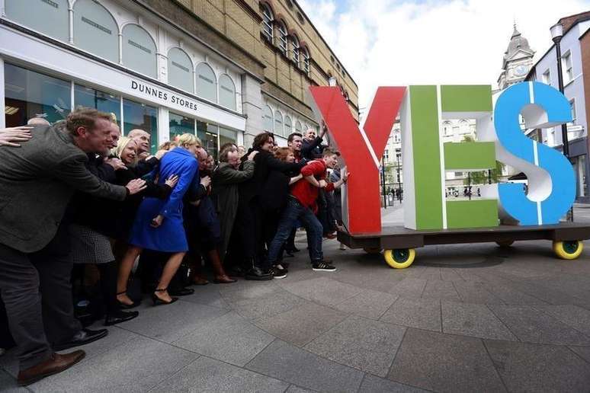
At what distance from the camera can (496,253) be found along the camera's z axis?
18.2ft

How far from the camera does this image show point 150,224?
327cm

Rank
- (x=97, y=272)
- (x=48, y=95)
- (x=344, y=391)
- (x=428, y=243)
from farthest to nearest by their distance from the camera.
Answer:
(x=48, y=95), (x=428, y=243), (x=97, y=272), (x=344, y=391)

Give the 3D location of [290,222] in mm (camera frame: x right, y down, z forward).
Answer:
(-62, 386, 4457)

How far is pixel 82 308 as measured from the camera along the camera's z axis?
2949 mm

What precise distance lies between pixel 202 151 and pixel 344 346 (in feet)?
9.19

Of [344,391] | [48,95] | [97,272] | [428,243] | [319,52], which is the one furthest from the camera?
[319,52]

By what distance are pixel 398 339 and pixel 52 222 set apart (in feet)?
9.06

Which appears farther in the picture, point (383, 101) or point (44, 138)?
point (383, 101)

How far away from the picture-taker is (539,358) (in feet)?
6.89

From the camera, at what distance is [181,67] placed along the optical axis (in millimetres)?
9906

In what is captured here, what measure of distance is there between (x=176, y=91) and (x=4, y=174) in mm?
8295

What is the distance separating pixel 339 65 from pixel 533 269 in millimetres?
25296

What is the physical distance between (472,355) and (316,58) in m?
21.8

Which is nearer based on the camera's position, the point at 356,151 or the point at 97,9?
the point at 356,151

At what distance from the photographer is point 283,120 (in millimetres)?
16500

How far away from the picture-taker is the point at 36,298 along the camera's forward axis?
210 centimetres

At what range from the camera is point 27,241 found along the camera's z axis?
2061 mm

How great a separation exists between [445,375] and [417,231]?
3.10m

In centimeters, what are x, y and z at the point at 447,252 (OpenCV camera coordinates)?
(291, 107, 579)

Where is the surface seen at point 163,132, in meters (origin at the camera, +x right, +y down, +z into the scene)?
(-3.95, -1.91, 9.12)

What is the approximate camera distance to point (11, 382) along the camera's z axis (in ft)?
6.61

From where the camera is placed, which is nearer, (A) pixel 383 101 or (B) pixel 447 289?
(B) pixel 447 289
